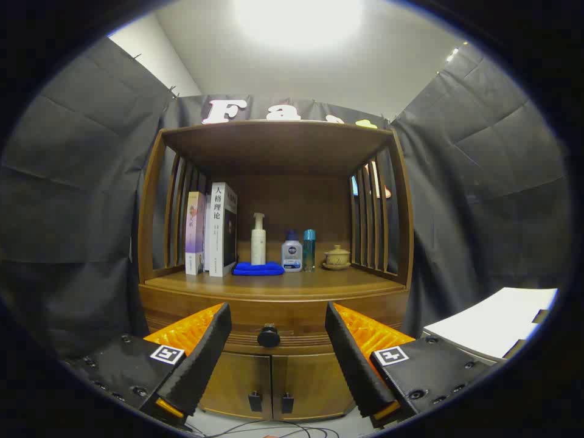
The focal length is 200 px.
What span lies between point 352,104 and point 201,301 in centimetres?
210.3

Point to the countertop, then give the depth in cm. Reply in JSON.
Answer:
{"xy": [316, 283], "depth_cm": 40.7}

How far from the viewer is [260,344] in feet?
0.804

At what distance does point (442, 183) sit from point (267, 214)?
106.7 cm

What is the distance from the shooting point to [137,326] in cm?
56.8

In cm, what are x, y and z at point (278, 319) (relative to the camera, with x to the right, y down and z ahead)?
(-2.1, 19.5, 29.6)

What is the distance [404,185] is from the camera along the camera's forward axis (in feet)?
1.160

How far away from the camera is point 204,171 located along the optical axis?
24.36 inches

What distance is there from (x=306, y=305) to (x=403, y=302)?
19.7 cm

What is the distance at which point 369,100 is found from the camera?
1622mm

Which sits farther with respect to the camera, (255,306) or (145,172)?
(145,172)

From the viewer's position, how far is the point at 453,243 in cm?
80.1

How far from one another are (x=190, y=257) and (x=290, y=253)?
27.5 centimetres

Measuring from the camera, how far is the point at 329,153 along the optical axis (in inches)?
20.31

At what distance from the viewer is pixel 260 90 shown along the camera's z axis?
5.426 feet

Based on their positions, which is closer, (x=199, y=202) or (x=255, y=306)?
(x=255, y=306)

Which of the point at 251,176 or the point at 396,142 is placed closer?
the point at 396,142

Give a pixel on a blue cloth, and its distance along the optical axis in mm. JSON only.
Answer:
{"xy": [258, 267], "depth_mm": 497}

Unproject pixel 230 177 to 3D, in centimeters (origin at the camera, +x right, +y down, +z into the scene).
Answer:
(-22.5, -17.7, 69.3)

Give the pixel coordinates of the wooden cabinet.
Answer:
(279, 377)
